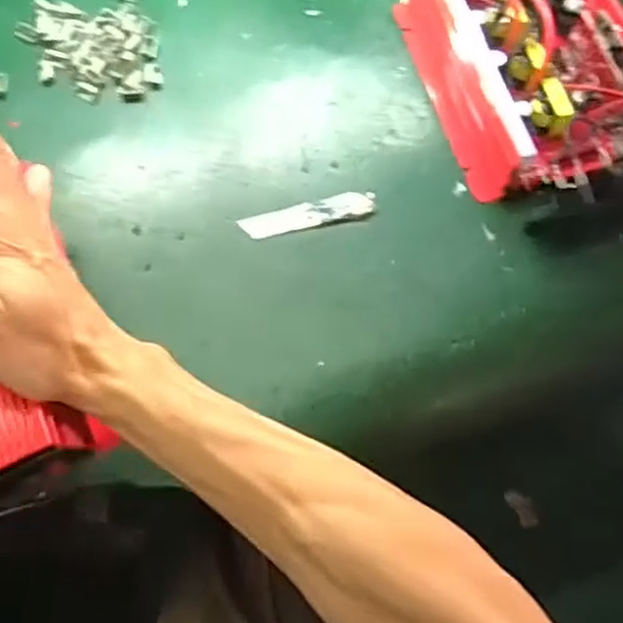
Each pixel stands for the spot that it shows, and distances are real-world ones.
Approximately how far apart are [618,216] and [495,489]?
80.3 centimetres

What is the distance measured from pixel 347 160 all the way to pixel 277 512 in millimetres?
284

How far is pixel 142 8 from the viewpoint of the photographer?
1.886ft

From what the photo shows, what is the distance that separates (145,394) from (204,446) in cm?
3.9

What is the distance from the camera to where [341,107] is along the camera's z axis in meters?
0.555

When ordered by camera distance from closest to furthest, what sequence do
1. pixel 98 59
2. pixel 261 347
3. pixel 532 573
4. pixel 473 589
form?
pixel 473 589 < pixel 261 347 < pixel 98 59 < pixel 532 573

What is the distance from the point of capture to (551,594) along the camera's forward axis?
112.8cm

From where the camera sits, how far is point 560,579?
1.128 m

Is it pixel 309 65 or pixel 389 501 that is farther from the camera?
pixel 309 65

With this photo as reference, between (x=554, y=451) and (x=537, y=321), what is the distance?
71.1 cm

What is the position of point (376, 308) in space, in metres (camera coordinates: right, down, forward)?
(0.046, -0.003, 0.489)

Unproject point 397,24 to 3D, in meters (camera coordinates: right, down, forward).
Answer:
(0.074, -0.246, 0.573)

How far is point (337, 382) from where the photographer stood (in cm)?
48.8

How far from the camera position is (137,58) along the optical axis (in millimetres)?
559

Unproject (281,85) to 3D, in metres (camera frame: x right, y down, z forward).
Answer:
(-0.025, -0.186, 0.561)

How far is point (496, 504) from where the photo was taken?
1181 millimetres

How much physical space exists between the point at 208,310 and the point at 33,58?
0.261 m

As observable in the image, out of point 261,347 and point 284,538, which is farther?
point 261,347

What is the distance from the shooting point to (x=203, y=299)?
50.8 centimetres

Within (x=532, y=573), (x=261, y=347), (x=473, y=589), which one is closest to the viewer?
(x=473, y=589)

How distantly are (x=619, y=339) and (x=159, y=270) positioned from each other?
1.188 ft

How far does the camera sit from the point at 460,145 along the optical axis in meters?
0.544
